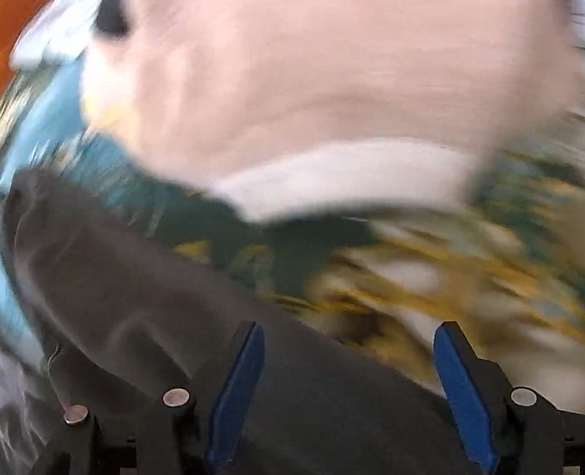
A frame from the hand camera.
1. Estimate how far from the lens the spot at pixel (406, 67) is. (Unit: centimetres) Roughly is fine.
18 centimetres.
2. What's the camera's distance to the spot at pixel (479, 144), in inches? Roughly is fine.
6 inches.
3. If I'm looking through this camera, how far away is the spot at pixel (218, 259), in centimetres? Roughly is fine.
23 centimetres.
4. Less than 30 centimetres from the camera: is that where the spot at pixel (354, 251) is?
Yes.
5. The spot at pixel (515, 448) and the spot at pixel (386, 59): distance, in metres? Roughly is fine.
0.20 metres.
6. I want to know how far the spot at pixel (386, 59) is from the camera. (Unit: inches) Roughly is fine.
7 inches.
